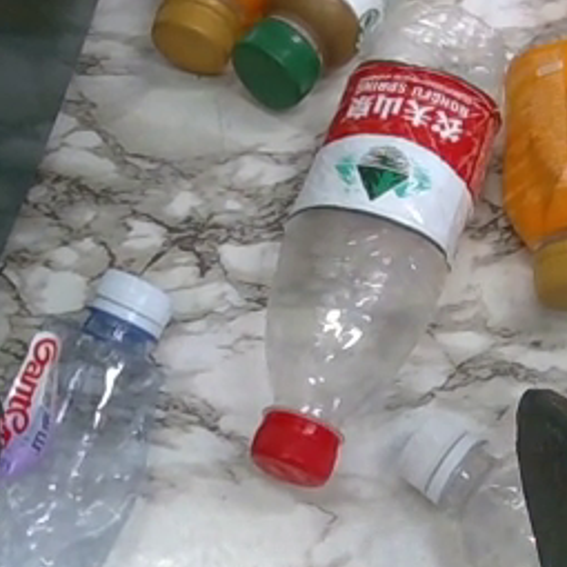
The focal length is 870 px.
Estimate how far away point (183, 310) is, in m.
0.39
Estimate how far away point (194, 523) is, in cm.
34.7
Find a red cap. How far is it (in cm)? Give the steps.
Location: (296, 450)
Opposite edges: (257, 436), (335, 462)
Size in the image = sqrt((335 - 257)^2 + (462 - 436)^2) = 82 px
Real size ≈ 3.0 cm
Distance = focal length * real size / size in the image = 870 * 3.0 / 82 = 31.8 cm
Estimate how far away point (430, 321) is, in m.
0.39
